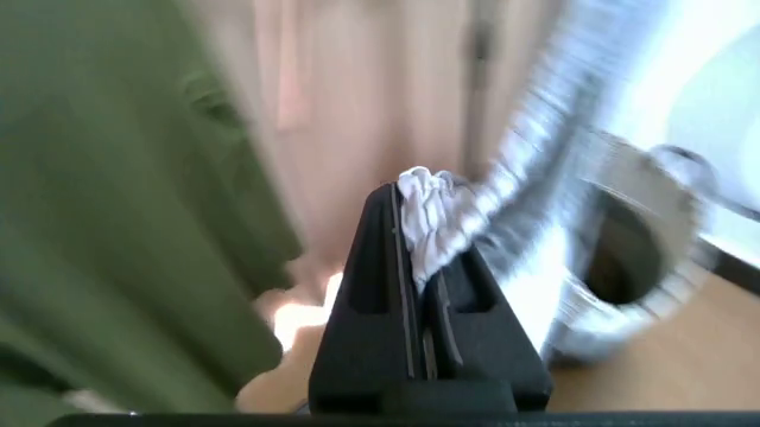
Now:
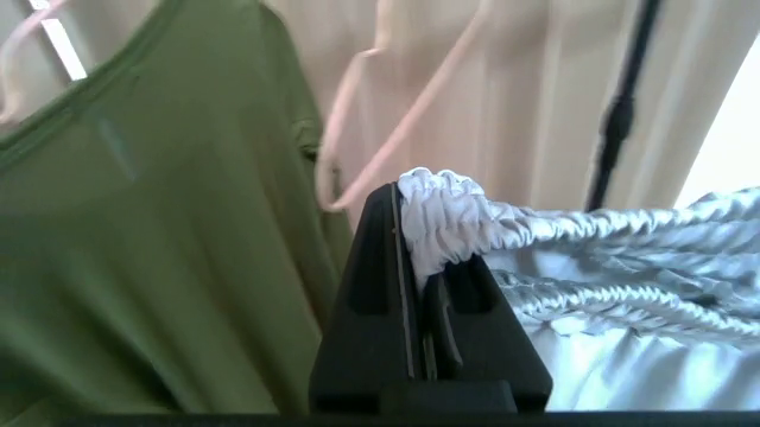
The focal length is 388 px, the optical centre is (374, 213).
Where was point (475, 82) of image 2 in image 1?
[349, 26]
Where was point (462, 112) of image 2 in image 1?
[342, 58]
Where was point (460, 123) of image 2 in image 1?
[342, 71]
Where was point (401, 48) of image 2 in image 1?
out of view
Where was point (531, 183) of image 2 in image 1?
[419, 121]
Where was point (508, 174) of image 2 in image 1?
[397, 116]
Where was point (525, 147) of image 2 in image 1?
[407, 87]
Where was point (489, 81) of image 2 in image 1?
[362, 23]
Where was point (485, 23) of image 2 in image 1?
out of view
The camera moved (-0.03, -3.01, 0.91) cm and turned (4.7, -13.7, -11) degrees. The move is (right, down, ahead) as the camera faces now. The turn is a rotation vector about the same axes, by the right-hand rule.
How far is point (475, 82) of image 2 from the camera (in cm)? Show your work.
Same point in image 1: (349, 26)
Lens distortion: small
Corrected for the turn = (349, 26) rotated by (-4.7, 13.7, 11) degrees = (474, 67)
Parallax in y = 67 − 82 = -15 px
Pixels from centre = 67 − 213 = -146 px
Depth = (focal length × move down − pixels from centre × move ahead) ÷ parallax = (388 × (-3.01) − (-146) × 0.91) ÷ (-15) = (-1167.88 − (-132.86)) ÷ (-15) = -1035.02 ÷ (-15) = 69.0 cm
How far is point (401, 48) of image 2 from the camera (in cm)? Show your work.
Same point in image 1: out of view, so can't triangulate
Depth by eye ≈ 64.1 cm
